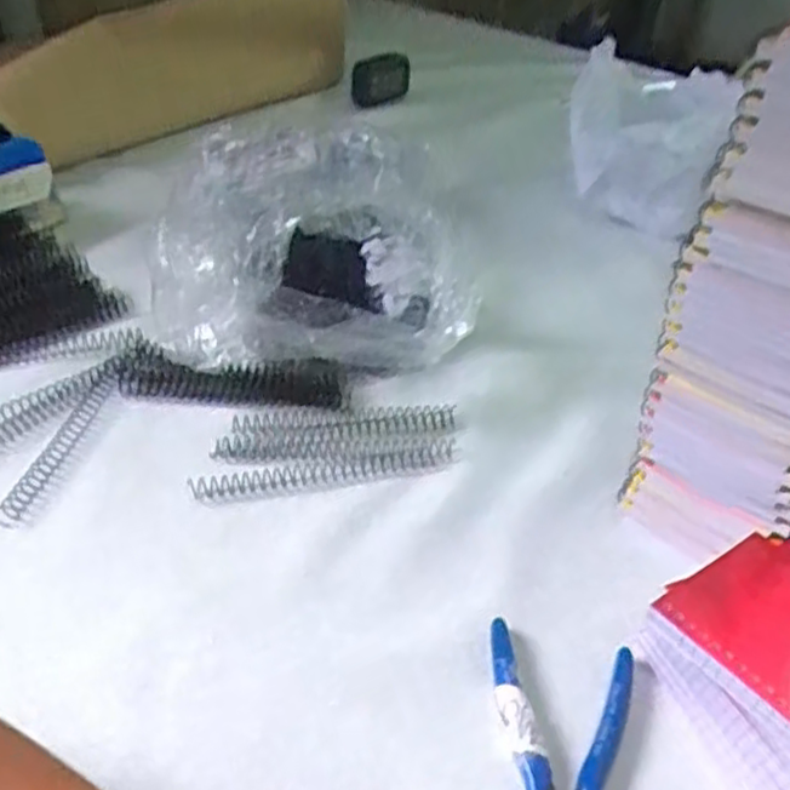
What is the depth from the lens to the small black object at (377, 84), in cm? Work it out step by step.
Edges: (351, 79), (409, 79)
Physical size across the view ≈ 7.5 cm
Size in pixels = 409 - 351 = 58 px
Focal length ≈ 830 px
Depth = focal length * physical size / size in pixels = 830 * 7.5 / 58 = 107.3 cm
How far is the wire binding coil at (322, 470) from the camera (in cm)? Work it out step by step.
Edges: (193, 494), (456, 449)
Physical size across the view ≈ 16.6 cm
Size in pixels = sqrt((456 - 193)^2 + (494 - 449)^2) = 267 px
Depth = focal length * physical size / size in pixels = 830 * 16.6 / 267 = 51.6 cm
